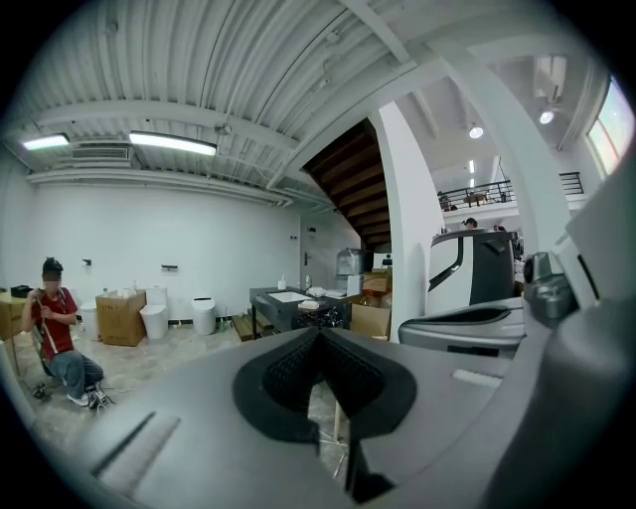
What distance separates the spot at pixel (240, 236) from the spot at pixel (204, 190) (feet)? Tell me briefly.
3.9 ft
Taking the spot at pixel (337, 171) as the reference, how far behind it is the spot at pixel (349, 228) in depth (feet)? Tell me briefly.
The spot at pixel (349, 228) sits 10.0 ft further back.
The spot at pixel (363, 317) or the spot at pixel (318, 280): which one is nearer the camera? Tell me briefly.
The spot at pixel (363, 317) is closer.
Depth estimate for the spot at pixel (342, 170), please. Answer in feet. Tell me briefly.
Maybe 7.2 ft.
